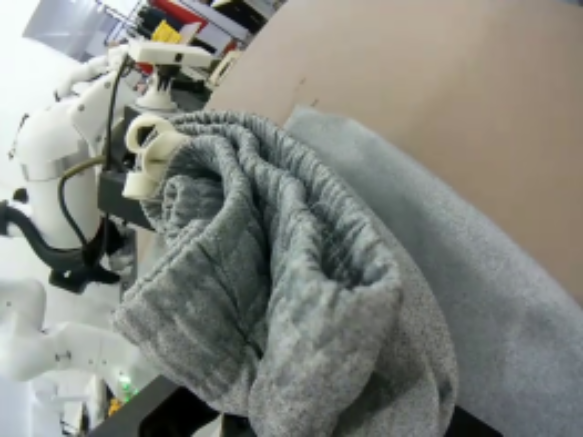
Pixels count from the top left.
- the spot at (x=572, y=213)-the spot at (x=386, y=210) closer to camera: spot at (x=572, y=213)
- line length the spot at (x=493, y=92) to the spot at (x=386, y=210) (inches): 4.4
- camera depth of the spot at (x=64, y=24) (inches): 130.6
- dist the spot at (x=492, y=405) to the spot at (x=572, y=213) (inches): 4.0
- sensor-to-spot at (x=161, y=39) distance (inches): 78.0
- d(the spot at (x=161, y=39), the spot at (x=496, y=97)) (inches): 96.4
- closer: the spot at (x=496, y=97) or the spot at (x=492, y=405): spot at (x=492, y=405)
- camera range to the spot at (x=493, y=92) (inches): 7.0
